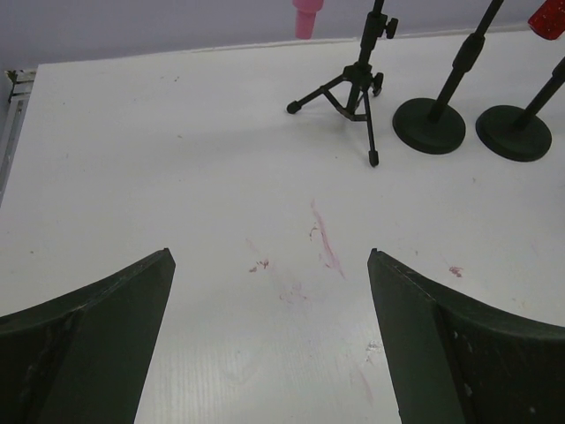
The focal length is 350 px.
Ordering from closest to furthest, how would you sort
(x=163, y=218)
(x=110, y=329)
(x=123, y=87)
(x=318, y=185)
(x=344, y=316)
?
(x=110, y=329) → (x=344, y=316) → (x=163, y=218) → (x=318, y=185) → (x=123, y=87)

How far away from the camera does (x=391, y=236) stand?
0.43m

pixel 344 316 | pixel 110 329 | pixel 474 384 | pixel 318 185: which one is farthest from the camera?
pixel 318 185

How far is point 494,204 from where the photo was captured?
46.8 centimetres

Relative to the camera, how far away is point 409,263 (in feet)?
1.36

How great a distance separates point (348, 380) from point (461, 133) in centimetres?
39.4

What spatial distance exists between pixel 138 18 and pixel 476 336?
0.66 meters

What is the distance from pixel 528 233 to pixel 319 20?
49.3 centimetres

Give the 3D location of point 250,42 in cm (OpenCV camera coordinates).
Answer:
(-6.4, -32.0, 63.4)

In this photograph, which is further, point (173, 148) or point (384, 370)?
point (173, 148)

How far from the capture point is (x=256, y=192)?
459 mm

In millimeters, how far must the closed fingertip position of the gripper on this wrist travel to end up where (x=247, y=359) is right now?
240

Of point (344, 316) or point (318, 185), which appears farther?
point (318, 185)

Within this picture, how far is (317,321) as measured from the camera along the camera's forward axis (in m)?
0.37

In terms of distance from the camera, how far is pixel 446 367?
0.08 meters

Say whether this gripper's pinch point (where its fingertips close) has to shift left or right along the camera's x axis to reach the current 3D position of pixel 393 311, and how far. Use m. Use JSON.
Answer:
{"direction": "right", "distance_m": 0.043}

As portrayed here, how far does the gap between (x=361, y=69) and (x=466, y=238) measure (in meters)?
0.26

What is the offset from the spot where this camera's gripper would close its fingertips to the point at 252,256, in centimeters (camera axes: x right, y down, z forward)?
(-3.2, 2.9, 26.1)

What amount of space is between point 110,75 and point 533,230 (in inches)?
26.53

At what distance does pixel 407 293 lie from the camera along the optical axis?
0.340 ft

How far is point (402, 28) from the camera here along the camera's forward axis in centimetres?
67.3

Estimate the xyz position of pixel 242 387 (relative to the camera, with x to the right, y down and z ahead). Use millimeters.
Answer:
(-42, 167, 337)

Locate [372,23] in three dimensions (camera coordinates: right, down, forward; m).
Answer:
(0.102, -0.222, 0.395)

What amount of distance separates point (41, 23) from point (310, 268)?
0.56 metres

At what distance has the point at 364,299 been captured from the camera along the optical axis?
38.9 cm

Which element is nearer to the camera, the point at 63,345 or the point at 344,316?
the point at 63,345

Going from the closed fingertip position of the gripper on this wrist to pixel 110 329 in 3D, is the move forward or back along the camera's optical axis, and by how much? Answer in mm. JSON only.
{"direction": "back", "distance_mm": 51}
